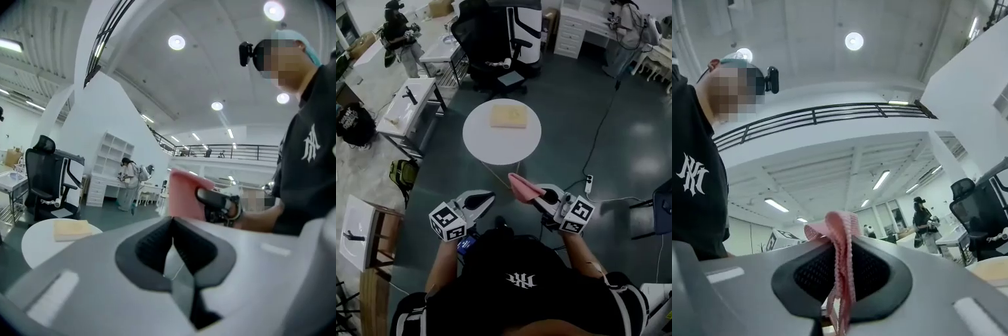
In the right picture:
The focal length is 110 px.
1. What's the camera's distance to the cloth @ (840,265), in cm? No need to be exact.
8 centimeters.
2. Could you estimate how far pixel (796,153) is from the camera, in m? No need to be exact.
1.75 meters.
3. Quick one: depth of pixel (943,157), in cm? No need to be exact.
178 centimeters.
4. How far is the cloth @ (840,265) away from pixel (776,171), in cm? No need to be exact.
254 centimeters.
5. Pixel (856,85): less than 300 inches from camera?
Yes.
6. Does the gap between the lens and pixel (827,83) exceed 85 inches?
Yes.
